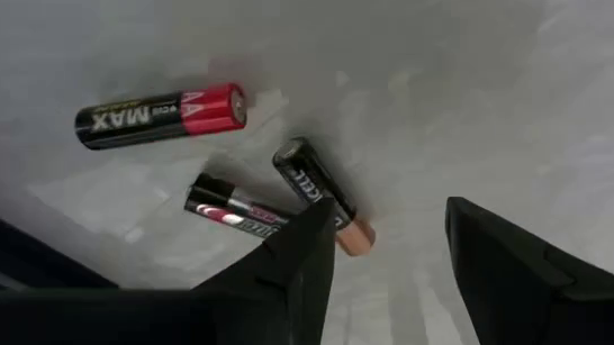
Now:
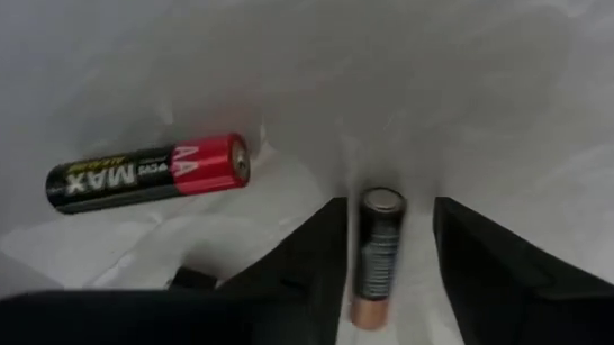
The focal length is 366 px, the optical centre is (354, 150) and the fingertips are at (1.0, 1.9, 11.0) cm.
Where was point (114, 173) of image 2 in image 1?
[132, 114]
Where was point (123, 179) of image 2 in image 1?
[139, 118]
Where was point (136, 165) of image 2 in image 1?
[150, 107]
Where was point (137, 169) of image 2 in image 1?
[151, 110]
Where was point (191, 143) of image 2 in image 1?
[197, 89]
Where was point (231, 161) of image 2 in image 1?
[230, 105]
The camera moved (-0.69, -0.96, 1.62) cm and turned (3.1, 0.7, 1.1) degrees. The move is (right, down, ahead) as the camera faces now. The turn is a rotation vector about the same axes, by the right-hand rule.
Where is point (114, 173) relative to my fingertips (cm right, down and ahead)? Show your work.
Match in image 1: (132, 114)
Lens distortion: small
With the camera's turn undone = (132, 114) rotated by (-3.1, -0.7, -1.1) degrees = (126, 138)
Parallax in y = 138 - 173 = -35 px
Pixels from centre = 138 - 150 = -12 px
Depth = (focal length * move down - pixels from centre * move ahead) / parallax = (366 * (-0.96) - (-12) * 1.62) / (-35) = (-351.36 - (-19.44)) / (-35) = -331.92 / (-35) = 9.5 cm
Right of the camera = (x - centre x) * depth / focal length = (114 - 354) * 9.5 / 366 = -6.2 cm
Down from the camera = (y - centre y) * depth / focal length = (173 - 150) * 9.5 / 366 = 0.6 cm
Offset = (right, down, depth) - fingertips = (-6.2, 0.6, 9.5) - (1.0, 1.9, 11.0) = (-7.2, -1.3, -1.5) cm
If I closed now, would that point be between the fingertips? no
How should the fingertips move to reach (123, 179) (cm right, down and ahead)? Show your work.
Match in image 1: (139, 118)
Lens distortion: small
With the camera's turn undone = (139, 118) rotated by (-3.1, -0.7, -1.1) degrees = (133, 142)
Parallax in y = 142 - 179 = -37 px
Pixels from centre = 142 - 150 = -8 px
Depth = (focal length * move down - pixels from centre * move ahead) / parallax = (366 * (-0.96) - (-8) * 1.62) / (-37) = (-351.36 - (-12.96)) / (-37) = -338.4 / (-37) = 9.1 cm
Right of the camera = (x - centre x) * depth / focal length = (123 - 354) * 9.1 / 366 = -5.7 cm
Down from the camera = (y - centre y) * depth / focal length = (179 - 150) * 9.1 / 366 = 0.7 cm
Offset = (right, down, depth) - fingertips = (-5.7, 0.7, 9.1) - (1.0, 1.9, 11.0) = (-6.7, -1.2, -1.9) cm
If I closed now, would that point be between the fingertips? no
